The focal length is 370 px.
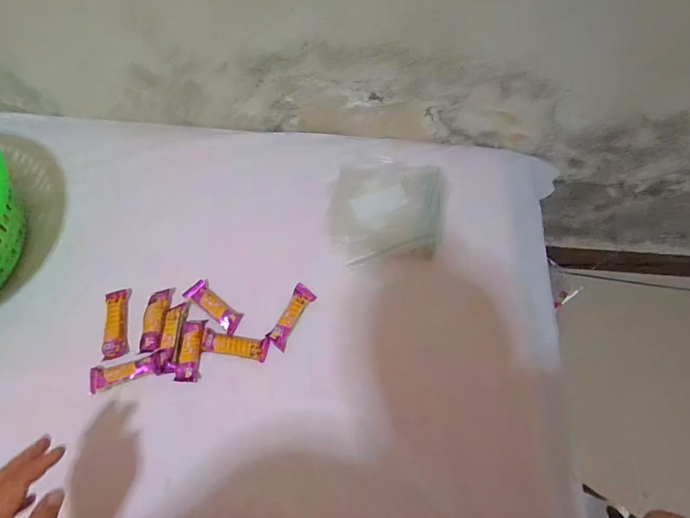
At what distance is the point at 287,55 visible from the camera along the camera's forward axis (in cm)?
53.1

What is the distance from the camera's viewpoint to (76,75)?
58.2cm

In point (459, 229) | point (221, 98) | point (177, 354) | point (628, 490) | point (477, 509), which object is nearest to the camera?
point (477, 509)

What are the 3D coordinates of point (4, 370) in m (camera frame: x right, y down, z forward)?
(-0.479, 0.157, 0.520)

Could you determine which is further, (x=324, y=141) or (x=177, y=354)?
(x=324, y=141)

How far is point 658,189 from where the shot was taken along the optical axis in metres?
0.750

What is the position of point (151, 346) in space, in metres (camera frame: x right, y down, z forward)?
(-0.255, 0.115, 0.487)

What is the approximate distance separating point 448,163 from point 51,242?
24.58 inches

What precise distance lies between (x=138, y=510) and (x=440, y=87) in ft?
2.231

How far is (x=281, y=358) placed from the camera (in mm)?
500

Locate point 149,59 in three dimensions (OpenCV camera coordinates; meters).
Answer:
(-0.289, -0.296, 0.547)

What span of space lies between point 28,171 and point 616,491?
1.354m

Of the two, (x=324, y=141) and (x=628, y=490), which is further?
(x=628, y=490)

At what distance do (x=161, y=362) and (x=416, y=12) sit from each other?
560 mm

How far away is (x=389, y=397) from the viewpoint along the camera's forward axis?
490 mm

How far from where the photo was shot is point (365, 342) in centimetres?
51.5

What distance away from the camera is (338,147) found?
613 millimetres

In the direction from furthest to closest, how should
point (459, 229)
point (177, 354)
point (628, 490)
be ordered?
point (628, 490)
point (459, 229)
point (177, 354)

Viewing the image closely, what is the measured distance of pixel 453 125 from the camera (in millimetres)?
626

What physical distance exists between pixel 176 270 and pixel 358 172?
317 mm

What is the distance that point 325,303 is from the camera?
0.525 m

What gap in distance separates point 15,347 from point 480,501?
0.654 m

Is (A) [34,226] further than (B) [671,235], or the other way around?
(B) [671,235]
